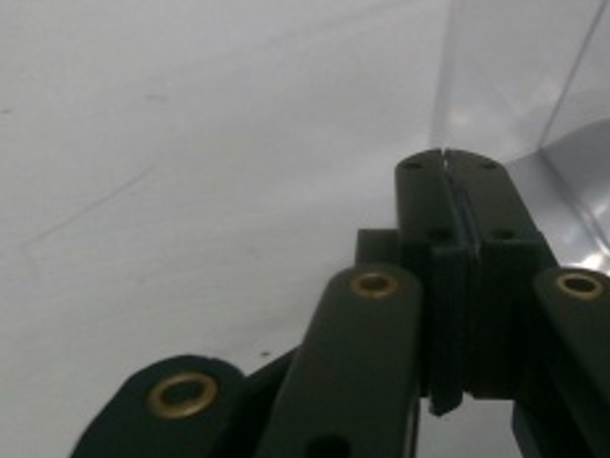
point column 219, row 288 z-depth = 144 mm.
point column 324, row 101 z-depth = 170 mm.
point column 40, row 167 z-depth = 165 mm.
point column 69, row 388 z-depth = 135 mm.
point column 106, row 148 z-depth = 167 mm.
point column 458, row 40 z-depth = 179 mm.
